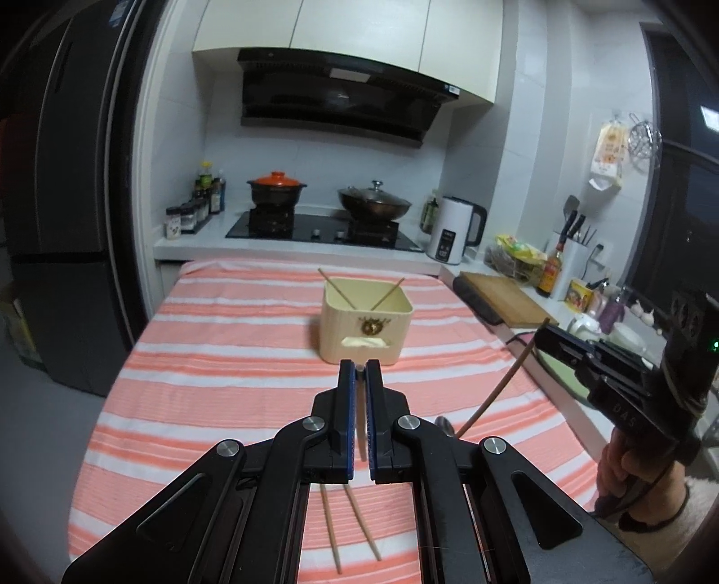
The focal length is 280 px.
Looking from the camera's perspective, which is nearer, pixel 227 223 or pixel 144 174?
pixel 144 174

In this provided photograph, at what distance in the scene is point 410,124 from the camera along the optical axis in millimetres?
1007

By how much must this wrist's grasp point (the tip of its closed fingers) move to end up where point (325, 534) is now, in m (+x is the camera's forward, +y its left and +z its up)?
(0.088, 0.034, -0.225)

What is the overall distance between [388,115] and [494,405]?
1.10 m

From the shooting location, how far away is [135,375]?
0.34 meters

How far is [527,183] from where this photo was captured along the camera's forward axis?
914 mm

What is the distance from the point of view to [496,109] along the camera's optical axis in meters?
0.83

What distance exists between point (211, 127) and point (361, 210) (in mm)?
810

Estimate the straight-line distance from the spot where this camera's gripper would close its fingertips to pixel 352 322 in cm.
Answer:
31.2

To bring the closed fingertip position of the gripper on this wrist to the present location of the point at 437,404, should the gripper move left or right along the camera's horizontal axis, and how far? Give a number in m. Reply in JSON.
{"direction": "right", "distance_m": 0.136}

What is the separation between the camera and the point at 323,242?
0.90 metres

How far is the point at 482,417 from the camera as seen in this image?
0.41m

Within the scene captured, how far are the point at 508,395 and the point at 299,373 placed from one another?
0.39 m

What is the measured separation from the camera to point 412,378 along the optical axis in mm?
479

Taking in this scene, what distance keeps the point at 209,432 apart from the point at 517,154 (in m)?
1.24

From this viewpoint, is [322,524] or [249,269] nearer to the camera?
[322,524]

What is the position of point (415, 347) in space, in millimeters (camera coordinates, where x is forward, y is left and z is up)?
(560, -122, -105)

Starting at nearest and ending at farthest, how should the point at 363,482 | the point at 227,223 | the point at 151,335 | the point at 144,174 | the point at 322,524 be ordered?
the point at 322,524
the point at 363,482
the point at 151,335
the point at 144,174
the point at 227,223

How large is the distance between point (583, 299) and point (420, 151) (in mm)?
996

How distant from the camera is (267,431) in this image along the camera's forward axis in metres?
0.33

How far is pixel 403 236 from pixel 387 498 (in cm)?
101.6

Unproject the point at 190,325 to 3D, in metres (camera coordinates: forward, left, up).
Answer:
(0.488, 0.336, -0.058)

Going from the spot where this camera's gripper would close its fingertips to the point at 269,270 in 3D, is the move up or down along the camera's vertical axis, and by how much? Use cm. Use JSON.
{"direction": "up", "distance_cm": 10.9}

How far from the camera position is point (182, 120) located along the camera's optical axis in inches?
26.78

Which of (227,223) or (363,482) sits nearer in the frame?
(363,482)

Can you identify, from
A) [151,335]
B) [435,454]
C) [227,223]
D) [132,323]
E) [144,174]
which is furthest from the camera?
[227,223]

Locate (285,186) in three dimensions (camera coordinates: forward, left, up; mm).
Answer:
(896, 248, 387)
